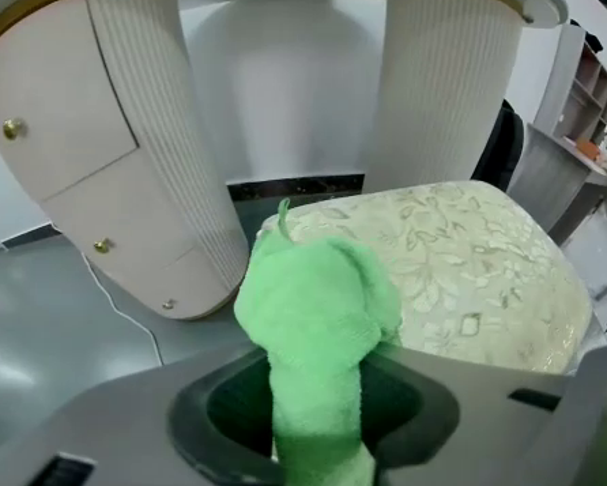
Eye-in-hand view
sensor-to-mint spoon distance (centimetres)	Can't see any mint spoon
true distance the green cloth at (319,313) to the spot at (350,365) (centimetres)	2.7
